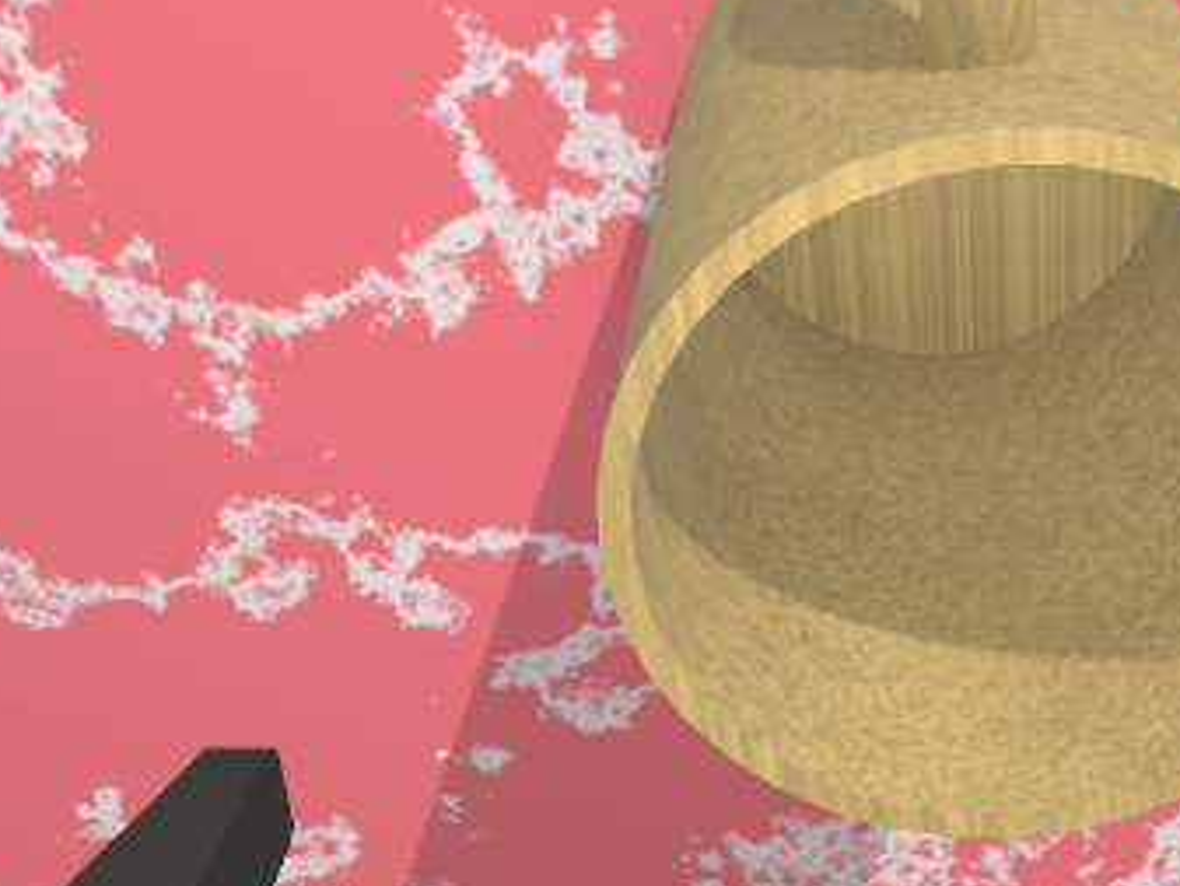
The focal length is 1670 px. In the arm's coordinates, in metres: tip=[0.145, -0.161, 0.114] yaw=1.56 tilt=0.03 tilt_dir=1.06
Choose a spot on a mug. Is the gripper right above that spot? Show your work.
Mug: at (992, 379)
Going straight down, the gripper lands at: (908, 79)
Error right in the image ~ 0.013 m
Error up in the image ~ -0.041 m
Image right, in the arm's axes = (cos(yaw), sin(yaw)) = (cos(1.56), sin(1.56)) = (0.011, 1.000)
Image up, in the arm's axes = (-sin(yaw), cos(yaw)) = (-1.000, 0.011)
Move = error right * image right + error up * image up = 0.013 * (0.011, 1.000) + (-0.041) * (-1.000, 0.011) = (0.041, 0.013) m
New position = tip + move = (0.145, -0.161) + (0.041, 0.013) = (0.186, -0.148) m
Distance to move = sqrt(0.041**2 + 0.013**2) = 0.043 m
Lined up (within 0.02 m)? 0.043 >= 0.02, so no
